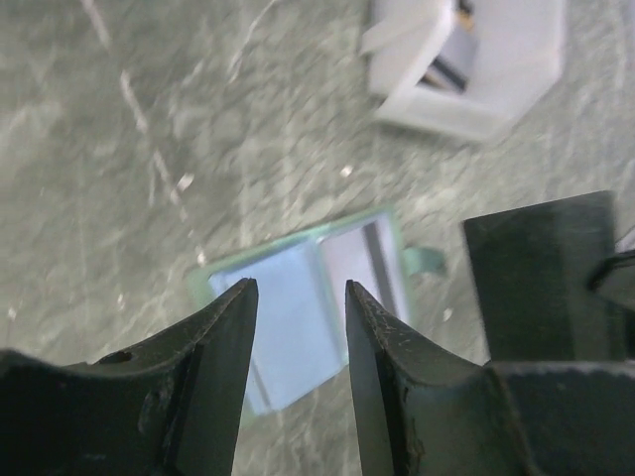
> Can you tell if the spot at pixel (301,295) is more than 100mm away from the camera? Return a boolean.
True
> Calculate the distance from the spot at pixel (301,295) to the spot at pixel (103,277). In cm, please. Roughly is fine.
11cm
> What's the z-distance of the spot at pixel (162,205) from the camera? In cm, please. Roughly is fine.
22cm
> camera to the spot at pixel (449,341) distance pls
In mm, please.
345mm
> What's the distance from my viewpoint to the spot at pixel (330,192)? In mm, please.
271mm
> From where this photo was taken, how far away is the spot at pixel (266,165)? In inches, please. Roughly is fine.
10in
